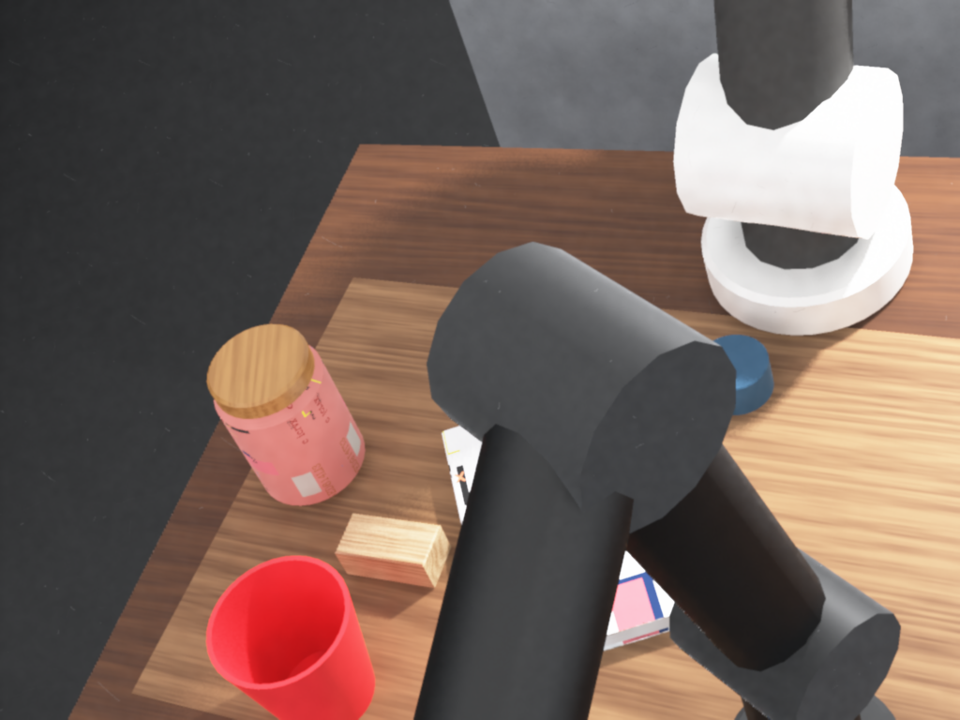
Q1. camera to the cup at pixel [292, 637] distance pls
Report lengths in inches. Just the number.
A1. 36.2

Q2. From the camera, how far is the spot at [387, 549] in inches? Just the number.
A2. 37.0

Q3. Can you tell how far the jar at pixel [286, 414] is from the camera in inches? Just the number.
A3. 37.3

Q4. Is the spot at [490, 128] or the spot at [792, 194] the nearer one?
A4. spot at [792, 194]

